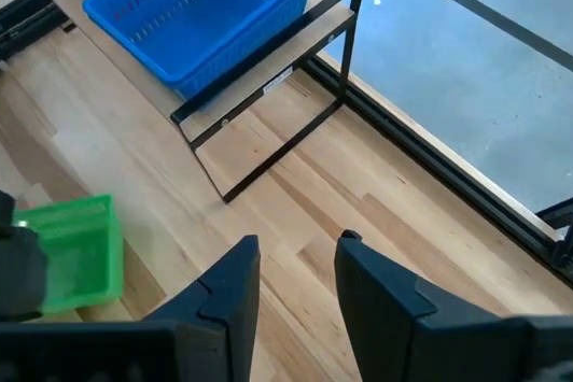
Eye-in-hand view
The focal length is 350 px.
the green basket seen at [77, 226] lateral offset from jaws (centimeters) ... left: 24
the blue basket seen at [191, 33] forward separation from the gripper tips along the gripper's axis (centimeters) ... 26
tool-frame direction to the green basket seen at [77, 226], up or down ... down
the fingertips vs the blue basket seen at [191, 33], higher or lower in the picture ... lower
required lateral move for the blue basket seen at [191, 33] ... left
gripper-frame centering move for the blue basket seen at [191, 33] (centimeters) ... left: 8, up: 8
